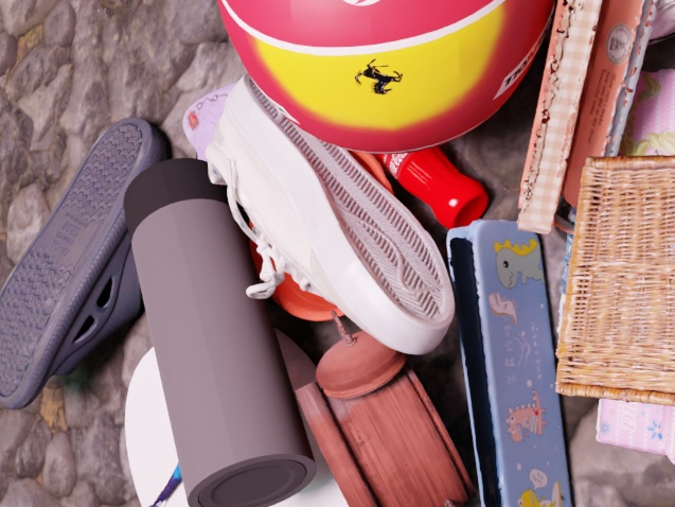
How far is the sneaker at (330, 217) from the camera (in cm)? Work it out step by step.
Edge pixels: (204, 153), (447, 332)
Actual span across the view ≈ 19.4 cm
Apparent span = sqrt((447 - 204)^2 + (332 - 153)^2) = 302 px
Focal length ≈ 970 px
Distance = focal length * actual span / apparent span = 970 * 19.4 / 302 = 62.3 cm
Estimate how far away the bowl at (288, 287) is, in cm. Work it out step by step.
Edge pixels: (272, 298), (392, 190)
Actual span across the view ≈ 11.5 cm
Apparent span = sqrt((392 - 272)^2 + (298 - 190)^2) = 161 px
Distance = focal length * actual span / apparent span = 970 * 11.5 / 161 = 69.3 cm
